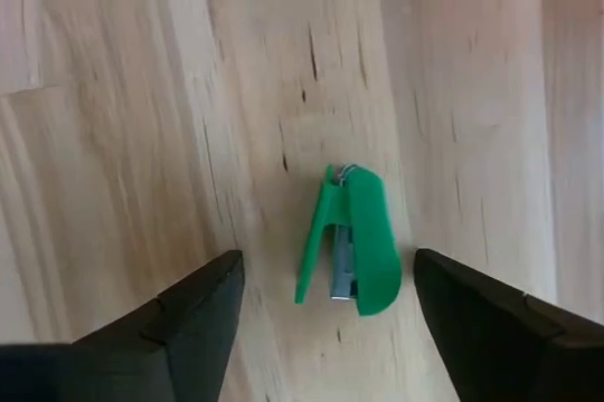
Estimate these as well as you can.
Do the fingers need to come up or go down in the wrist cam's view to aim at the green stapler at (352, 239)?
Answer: up
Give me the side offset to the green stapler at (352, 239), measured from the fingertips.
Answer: 0.004 m to the right
